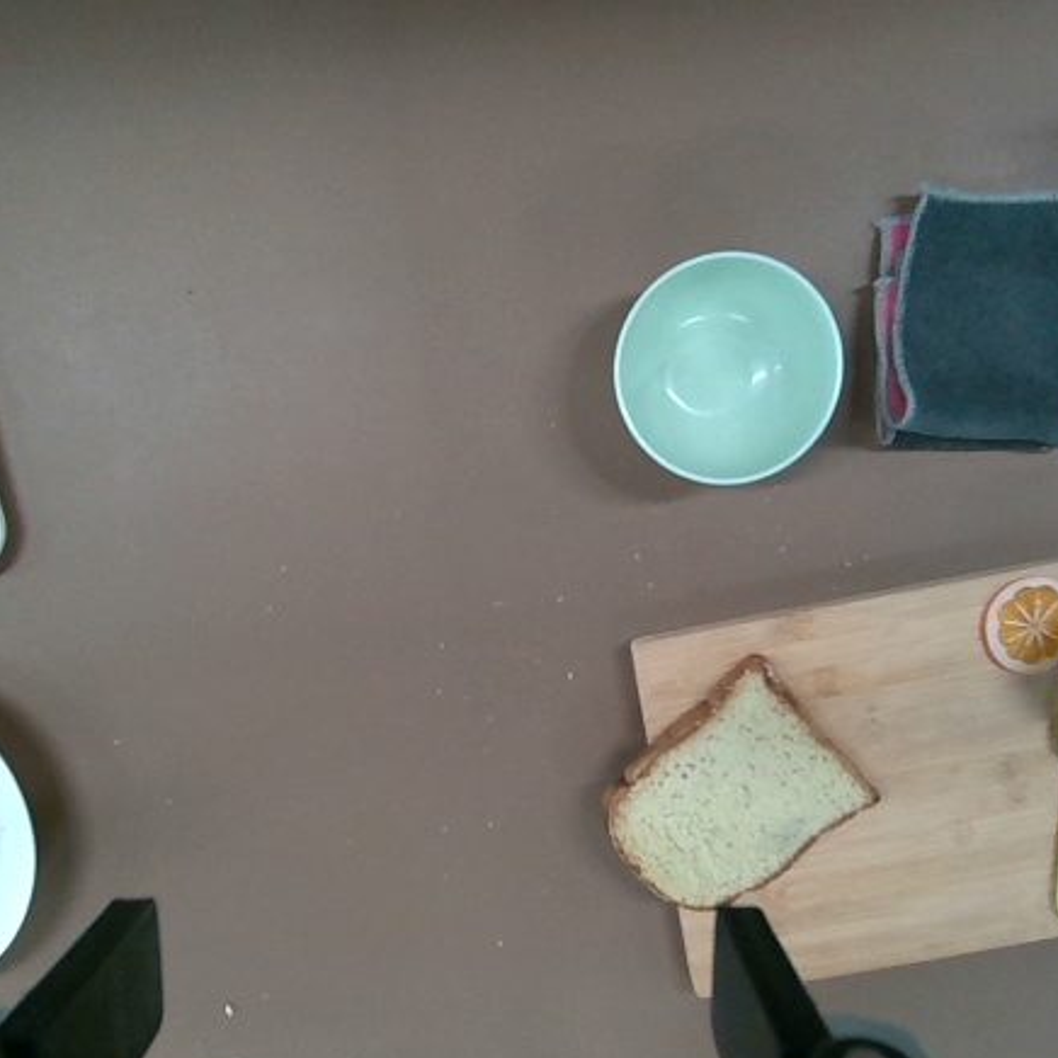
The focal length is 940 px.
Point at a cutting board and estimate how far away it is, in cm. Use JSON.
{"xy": [942, 872], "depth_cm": 58.1}
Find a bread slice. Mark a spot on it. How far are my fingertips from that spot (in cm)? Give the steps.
Where the fingertips would meet: pixel (446, 928), depth ~ 16.4 cm
Bread slice: pixel (741, 782), depth ~ 55.4 cm
Ahead = object depth - fingertip depth = 55.4 - 16.4 = 39.0 cm
Right of the fingertips ~ 14.8 cm
Down from the fingertips ~ 5.6 cm
Total distance = sqrt(ahead**2 + right**2 + down**2) = sqrt(39.0**2 + 14.8**2 + 5.6**2) = 42.1 cm
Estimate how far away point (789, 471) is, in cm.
55.6
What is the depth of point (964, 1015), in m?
0.610
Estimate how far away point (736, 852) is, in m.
0.562
